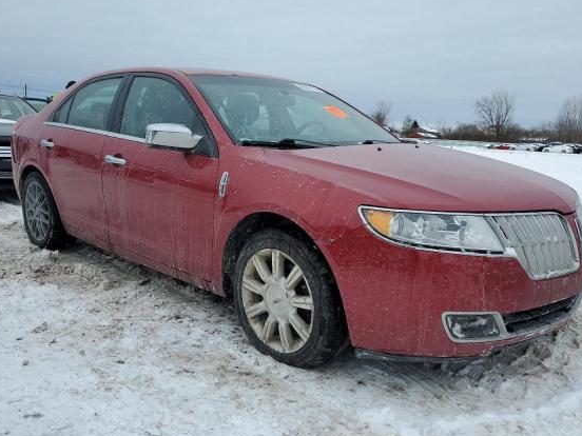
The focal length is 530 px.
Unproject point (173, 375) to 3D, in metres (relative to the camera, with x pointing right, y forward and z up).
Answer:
(-0.58, 2.60, -0.77)

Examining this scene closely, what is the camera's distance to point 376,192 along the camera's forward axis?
2.36 metres

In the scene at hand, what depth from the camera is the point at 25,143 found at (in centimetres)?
473

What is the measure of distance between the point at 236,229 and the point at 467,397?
142 cm

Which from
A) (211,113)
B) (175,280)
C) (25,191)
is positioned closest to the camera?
(211,113)

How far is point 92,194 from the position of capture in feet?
12.7

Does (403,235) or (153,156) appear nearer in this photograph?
(403,235)

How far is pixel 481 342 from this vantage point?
229 centimetres

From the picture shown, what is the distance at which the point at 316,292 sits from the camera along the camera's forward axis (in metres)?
2.50

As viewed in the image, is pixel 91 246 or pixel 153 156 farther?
pixel 91 246

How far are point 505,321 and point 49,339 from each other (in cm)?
236

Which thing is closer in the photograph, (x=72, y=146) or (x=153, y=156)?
(x=153, y=156)

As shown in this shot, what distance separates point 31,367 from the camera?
260 centimetres

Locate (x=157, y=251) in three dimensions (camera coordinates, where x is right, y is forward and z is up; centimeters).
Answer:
(-85, 338, -21)

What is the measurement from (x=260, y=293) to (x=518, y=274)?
1259 millimetres

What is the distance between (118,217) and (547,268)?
105 inches

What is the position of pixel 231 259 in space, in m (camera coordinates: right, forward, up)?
(-0.33, 2.96, -0.23)

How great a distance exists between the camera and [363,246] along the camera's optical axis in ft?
7.62

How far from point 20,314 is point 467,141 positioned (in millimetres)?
81517

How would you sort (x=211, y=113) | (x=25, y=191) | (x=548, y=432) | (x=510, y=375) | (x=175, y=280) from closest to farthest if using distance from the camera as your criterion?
1. (x=548, y=432)
2. (x=510, y=375)
3. (x=211, y=113)
4. (x=175, y=280)
5. (x=25, y=191)

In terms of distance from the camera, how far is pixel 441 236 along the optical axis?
2247 millimetres

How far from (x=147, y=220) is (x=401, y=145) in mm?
1730

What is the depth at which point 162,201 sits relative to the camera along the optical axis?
324 centimetres
